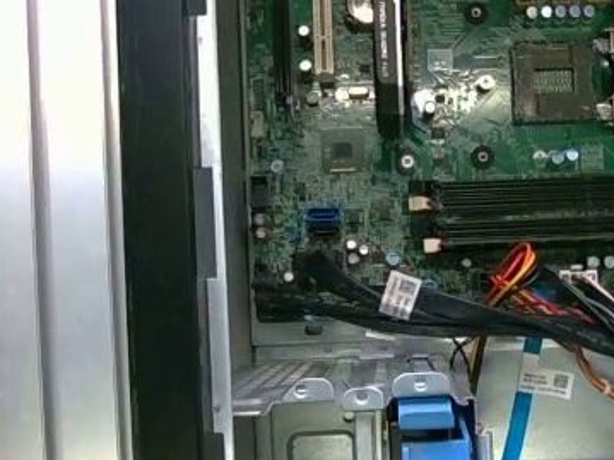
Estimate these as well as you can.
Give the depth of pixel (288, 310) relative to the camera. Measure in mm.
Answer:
340
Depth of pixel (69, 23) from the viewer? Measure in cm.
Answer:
39.5
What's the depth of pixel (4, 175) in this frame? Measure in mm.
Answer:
391
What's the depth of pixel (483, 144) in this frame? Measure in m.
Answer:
0.343
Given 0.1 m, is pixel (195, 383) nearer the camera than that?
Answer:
No
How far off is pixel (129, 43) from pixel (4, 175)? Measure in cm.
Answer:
22.2
